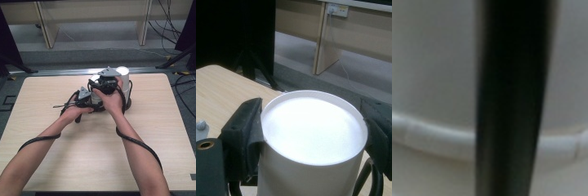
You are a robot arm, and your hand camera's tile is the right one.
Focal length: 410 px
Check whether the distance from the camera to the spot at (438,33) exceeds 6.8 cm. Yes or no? no
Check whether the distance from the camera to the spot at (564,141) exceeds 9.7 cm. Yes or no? no
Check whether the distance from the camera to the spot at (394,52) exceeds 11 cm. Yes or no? no
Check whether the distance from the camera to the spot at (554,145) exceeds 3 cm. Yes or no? yes
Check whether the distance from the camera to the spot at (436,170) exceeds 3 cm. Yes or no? yes
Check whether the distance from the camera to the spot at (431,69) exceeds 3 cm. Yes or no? yes
